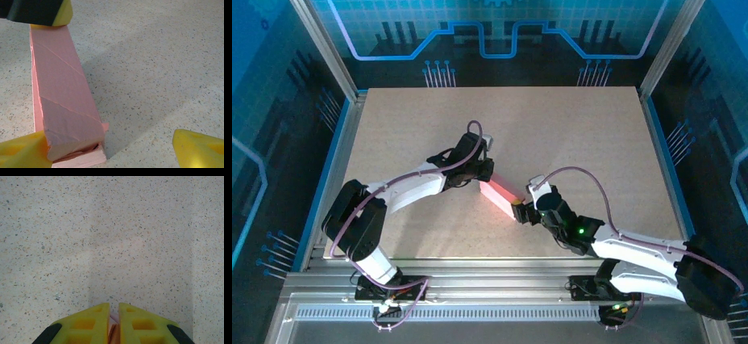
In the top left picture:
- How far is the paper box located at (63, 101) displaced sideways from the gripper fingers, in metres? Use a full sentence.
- With respect to the gripper tips, the lateral displacement of the paper box located at (63, 101) is 0.035 metres to the left.
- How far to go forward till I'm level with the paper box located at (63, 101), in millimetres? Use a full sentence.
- The axial distance from the jaws to the paper box located at (63, 101) is 11 millimetres.
